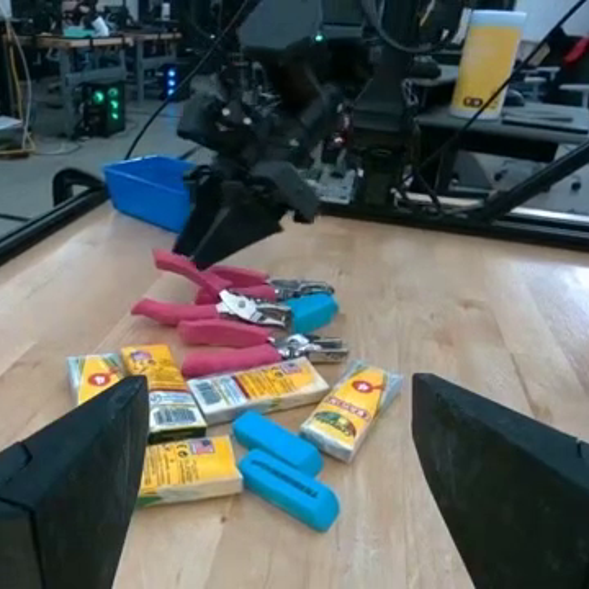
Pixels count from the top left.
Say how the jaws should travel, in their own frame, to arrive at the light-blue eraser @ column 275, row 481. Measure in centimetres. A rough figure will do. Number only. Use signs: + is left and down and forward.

[-2, 13, 14]

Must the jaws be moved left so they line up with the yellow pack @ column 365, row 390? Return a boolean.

False

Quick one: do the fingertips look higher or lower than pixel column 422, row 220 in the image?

Lower

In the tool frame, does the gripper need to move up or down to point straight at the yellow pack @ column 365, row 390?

down

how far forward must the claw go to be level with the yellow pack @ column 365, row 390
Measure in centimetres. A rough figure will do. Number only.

22

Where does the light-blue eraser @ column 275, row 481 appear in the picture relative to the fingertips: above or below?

Below

